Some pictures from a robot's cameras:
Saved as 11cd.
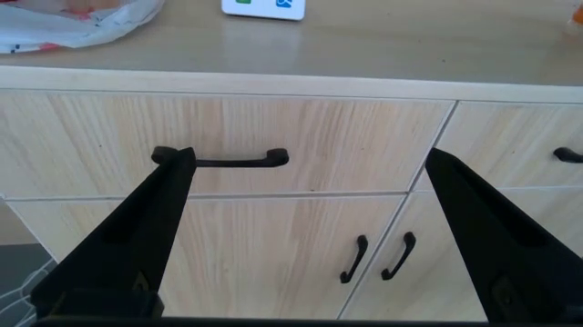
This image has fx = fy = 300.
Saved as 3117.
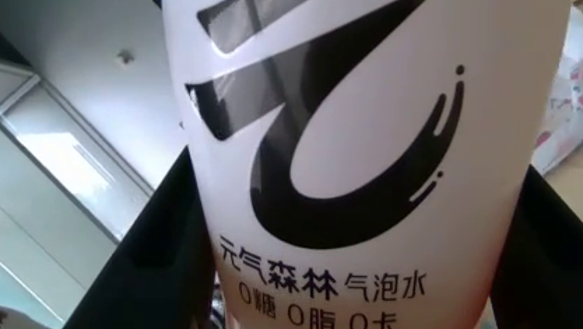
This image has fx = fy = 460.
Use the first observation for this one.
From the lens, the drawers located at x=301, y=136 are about 30.7 centimeters away.
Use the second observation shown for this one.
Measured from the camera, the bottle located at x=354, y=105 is 6.2 centimeters away.
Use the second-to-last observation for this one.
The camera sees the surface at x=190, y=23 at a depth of 29.2 centimeters.
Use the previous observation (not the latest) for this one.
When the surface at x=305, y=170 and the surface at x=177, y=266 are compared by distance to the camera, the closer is the surface at x=305, y=170.
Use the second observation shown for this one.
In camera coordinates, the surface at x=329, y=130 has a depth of 6.4 centimeters.
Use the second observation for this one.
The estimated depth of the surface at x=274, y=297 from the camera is 8.3 centimeters.
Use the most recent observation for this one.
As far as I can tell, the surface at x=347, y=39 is 5.8 centimeters from the camera.
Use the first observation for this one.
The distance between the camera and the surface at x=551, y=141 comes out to 36.2 centimeters.
